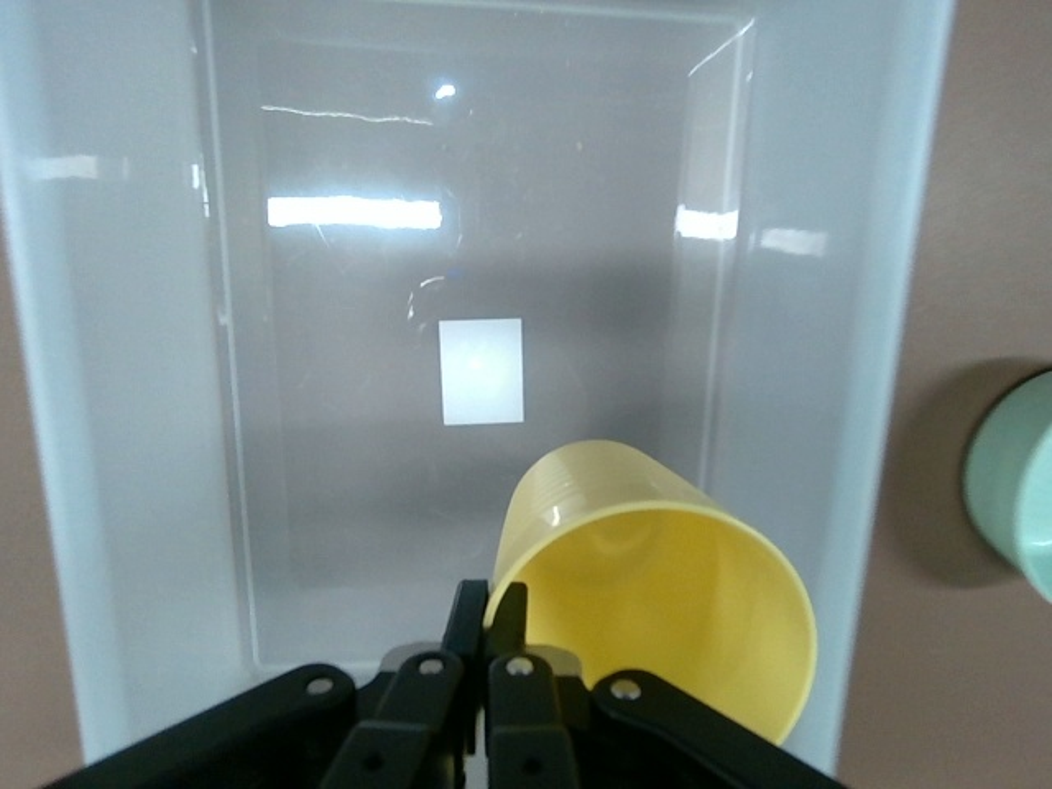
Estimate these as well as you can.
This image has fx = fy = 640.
I'm curious how wide the white label is. (Unit: mm)

37 millimetres

Which of the two, the white label or the cup, is further from the camera?

the white label

